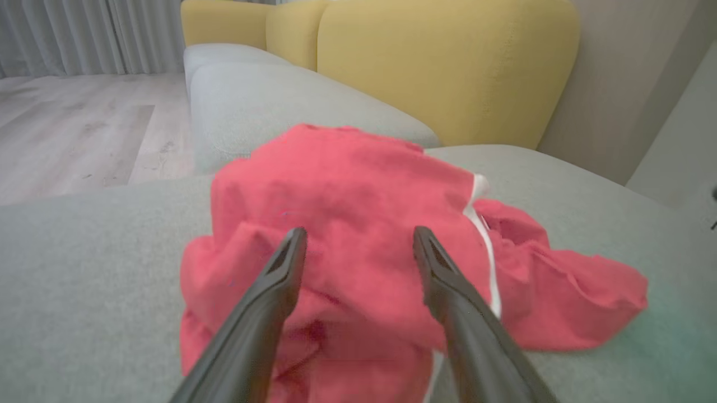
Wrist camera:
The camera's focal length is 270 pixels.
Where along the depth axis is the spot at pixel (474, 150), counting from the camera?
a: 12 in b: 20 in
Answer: b
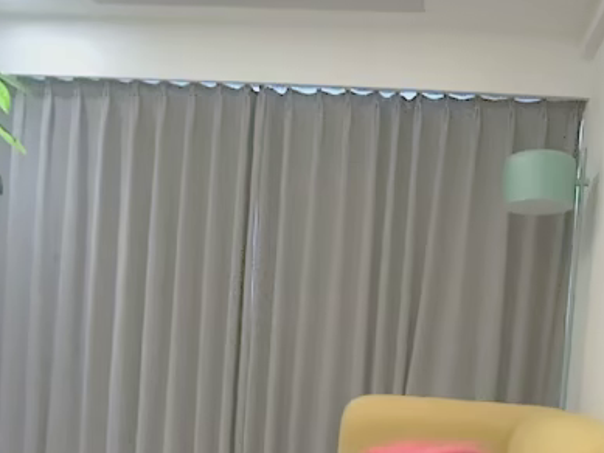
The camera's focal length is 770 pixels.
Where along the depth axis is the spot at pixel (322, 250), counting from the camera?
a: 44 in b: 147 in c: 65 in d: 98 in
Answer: b
